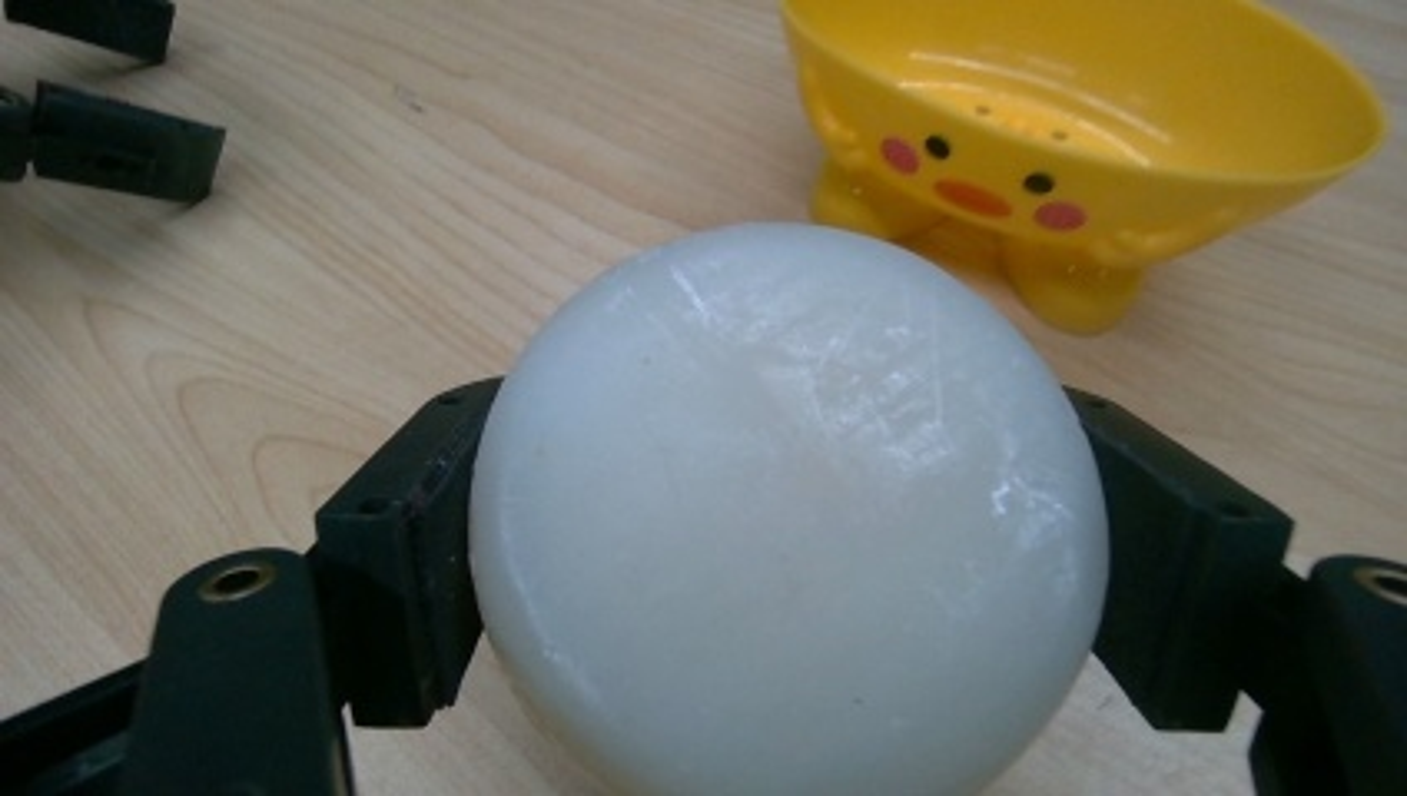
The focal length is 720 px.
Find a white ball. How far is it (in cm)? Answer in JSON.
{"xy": [788, 552], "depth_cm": 6.5}
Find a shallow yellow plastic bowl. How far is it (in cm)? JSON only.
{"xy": [1129, 170], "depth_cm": 13.3}
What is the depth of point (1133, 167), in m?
0.132
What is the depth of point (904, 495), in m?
0.067
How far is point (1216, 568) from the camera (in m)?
0.068
